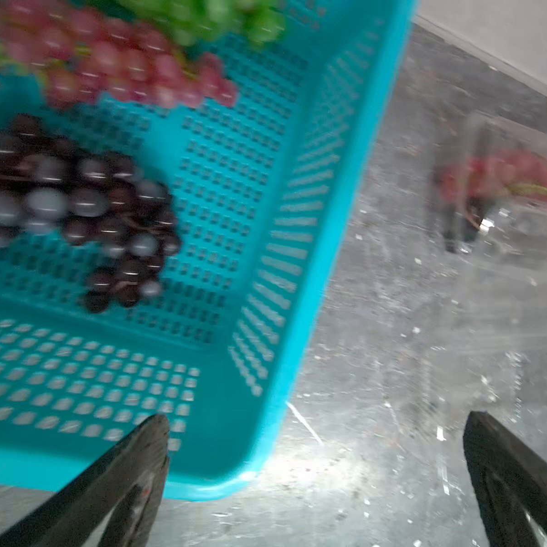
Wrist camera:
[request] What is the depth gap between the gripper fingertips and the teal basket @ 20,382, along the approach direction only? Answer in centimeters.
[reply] 6.3
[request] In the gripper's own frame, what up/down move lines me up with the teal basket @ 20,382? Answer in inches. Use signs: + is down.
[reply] +1.9
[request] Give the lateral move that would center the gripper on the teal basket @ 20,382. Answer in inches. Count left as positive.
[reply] +6.6
